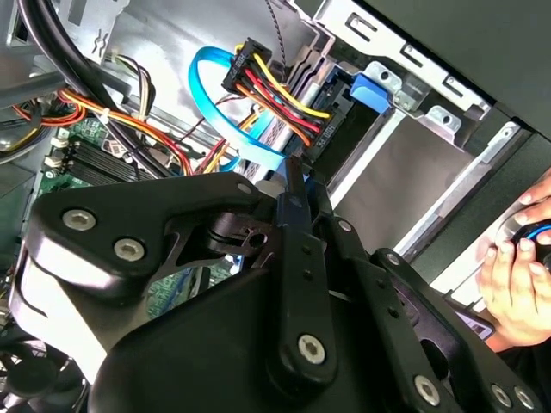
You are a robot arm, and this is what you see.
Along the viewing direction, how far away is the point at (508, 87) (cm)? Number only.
13.2
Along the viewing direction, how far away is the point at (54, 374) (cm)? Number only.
31.4
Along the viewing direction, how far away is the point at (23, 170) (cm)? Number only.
31.8
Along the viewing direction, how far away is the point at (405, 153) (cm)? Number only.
25.1
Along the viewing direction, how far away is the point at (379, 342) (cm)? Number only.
7.5
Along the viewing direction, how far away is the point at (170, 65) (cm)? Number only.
28.9
